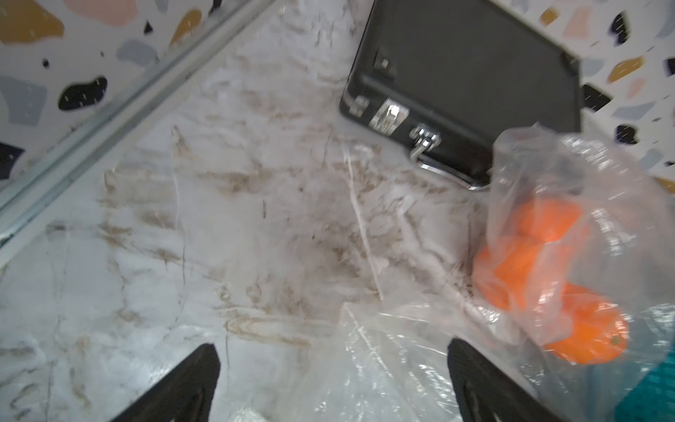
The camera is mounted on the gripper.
Across and up/down, how far is the black case at column 451, row 62 from where the TCP is pointing? Round it. Spell it out. -> right: five inches, then up: four inches
How far is the black case at column 451, row 62 in front of your fingers, counting only the gripper's forward direction? Round it. Spell it out. -> eight inches
